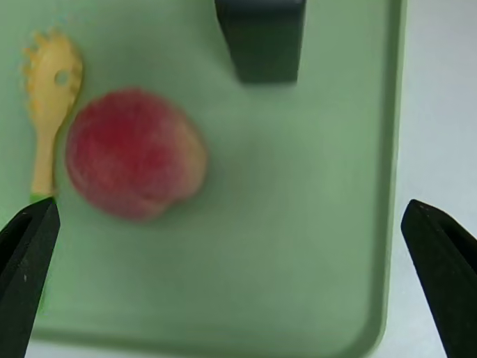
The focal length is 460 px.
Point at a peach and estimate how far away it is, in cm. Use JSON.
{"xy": [133, 152], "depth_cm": 21.2}
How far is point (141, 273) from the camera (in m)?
0.287
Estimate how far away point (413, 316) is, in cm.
25.6
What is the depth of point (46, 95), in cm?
29.0
